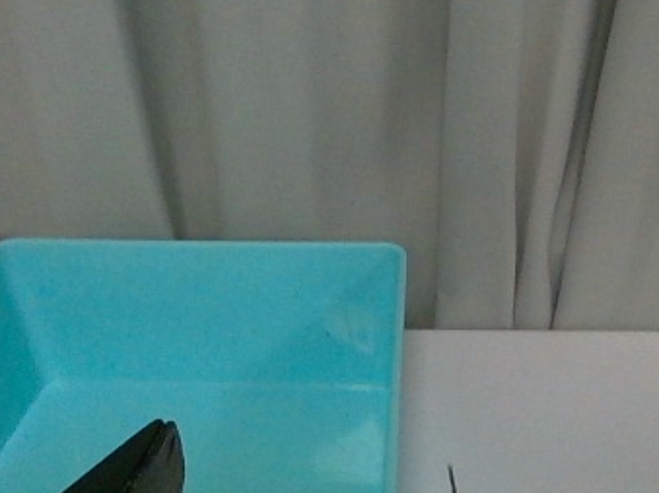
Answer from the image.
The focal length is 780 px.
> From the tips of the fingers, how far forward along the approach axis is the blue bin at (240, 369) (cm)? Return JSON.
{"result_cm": 31.5}
